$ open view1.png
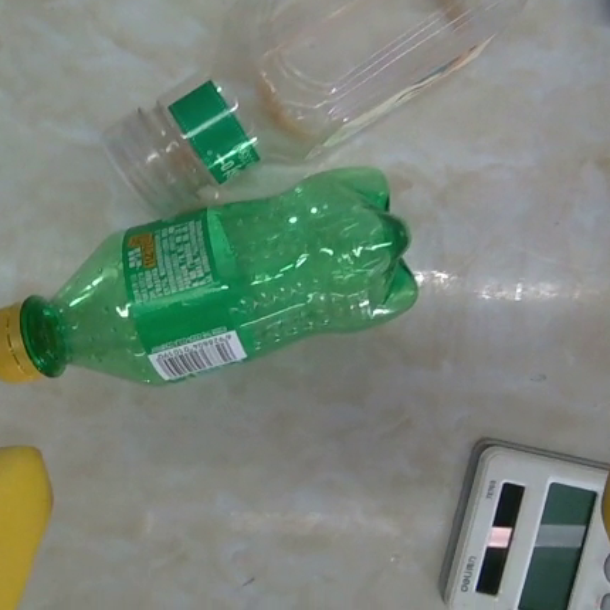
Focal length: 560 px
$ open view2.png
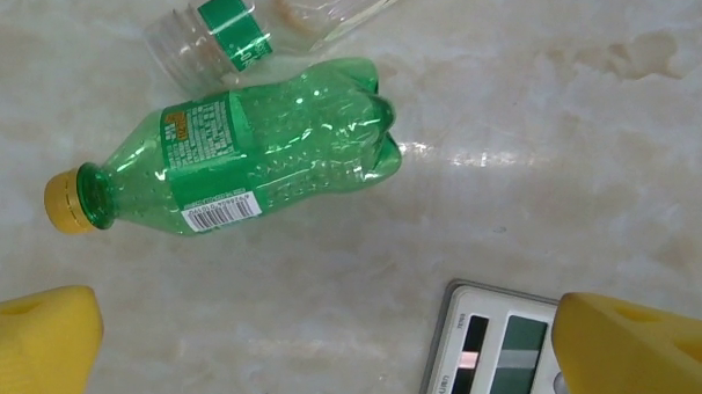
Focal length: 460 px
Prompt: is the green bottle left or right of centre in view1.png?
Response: left

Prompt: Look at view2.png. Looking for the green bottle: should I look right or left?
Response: left

